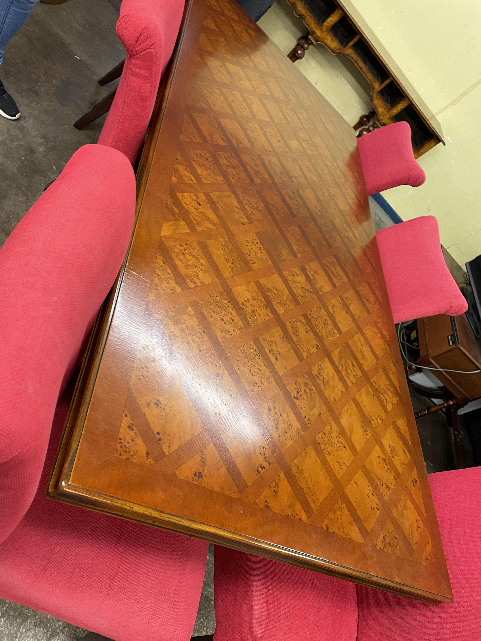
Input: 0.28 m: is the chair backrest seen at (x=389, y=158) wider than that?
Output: Yep
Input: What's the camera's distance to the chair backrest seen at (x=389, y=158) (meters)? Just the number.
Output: 3.30
